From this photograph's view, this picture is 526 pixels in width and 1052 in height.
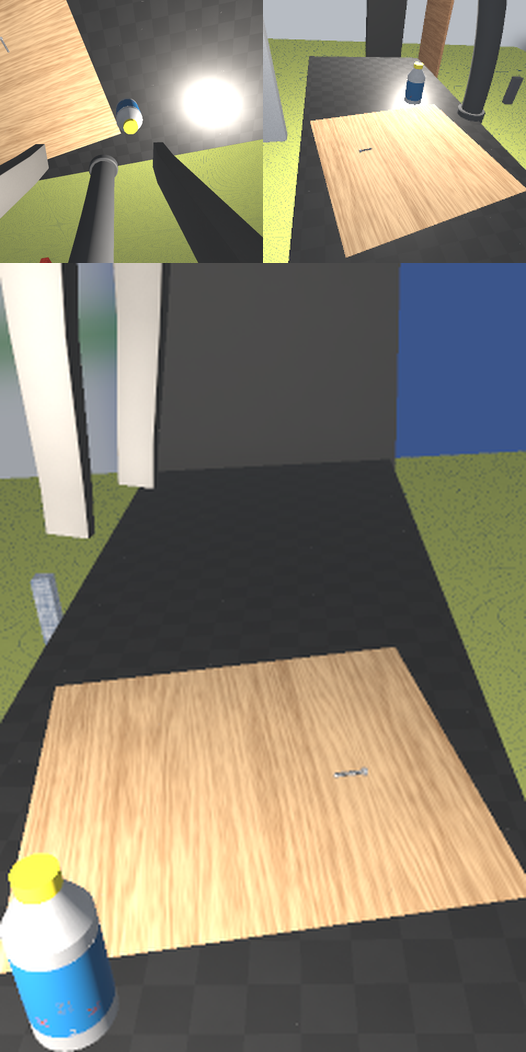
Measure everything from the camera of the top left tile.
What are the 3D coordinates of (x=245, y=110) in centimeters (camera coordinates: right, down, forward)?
(32.2, -6.0, 51.5)

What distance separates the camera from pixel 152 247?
2239mm

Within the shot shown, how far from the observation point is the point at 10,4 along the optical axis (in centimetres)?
36.5

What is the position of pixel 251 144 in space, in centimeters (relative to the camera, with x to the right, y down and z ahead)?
(113.2, 12.0, 171.2)

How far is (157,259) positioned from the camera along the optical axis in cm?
234.4

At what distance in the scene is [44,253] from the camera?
2.13 metres

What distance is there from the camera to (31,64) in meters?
0.42

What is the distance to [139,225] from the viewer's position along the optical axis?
6.737 feet

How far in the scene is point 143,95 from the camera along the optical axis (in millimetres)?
471

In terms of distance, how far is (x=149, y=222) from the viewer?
204.7cm

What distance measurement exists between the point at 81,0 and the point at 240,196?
7.529 ft

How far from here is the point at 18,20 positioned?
1.238 ft

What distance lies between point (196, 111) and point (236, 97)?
11.0 cm

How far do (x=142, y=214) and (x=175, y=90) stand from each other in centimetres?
183.5

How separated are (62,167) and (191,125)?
414 mm

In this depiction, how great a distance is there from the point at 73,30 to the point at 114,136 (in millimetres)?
283

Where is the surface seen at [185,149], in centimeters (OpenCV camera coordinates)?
(16.8, 5.5, 55.2)
